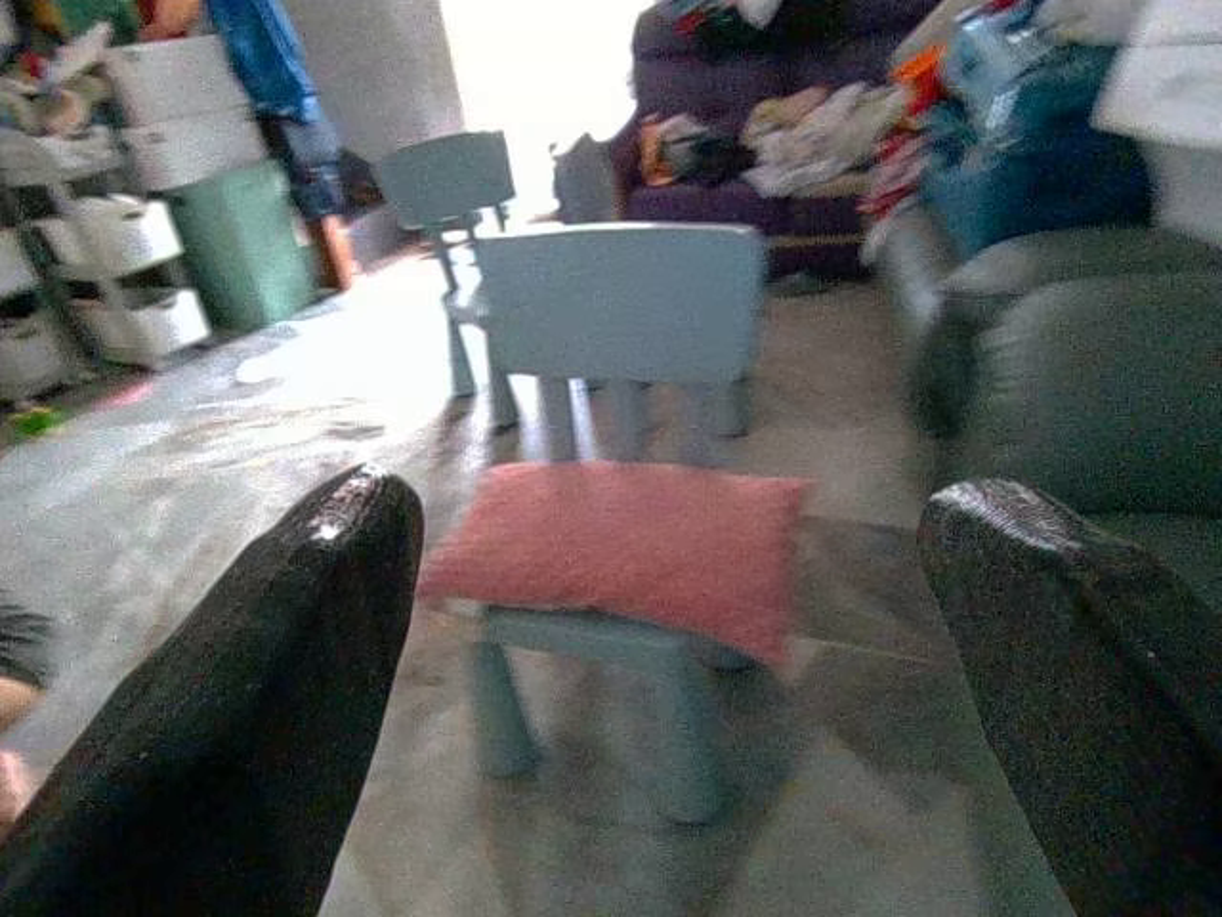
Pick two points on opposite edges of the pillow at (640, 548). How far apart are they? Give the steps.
Real size ≈ 37.2 cm
Edge pixels: (464, 521), (790, 572)
Apparent size = √((790 − 464)² + (572 − 521)²) = 330 px
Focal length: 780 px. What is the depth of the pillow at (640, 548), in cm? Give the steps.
Depth = focal length × real size ÷ apparent size = 780 × 37.2 ÷ 330 = 87.9 cm
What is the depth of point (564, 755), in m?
1.003
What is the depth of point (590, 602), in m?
0.798
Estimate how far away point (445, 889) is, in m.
0.876
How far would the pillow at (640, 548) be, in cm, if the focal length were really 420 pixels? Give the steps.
Depth = focal length × real size ÷ apparent size = 420 × 37.2 ÷ 330 = 47.3 cm
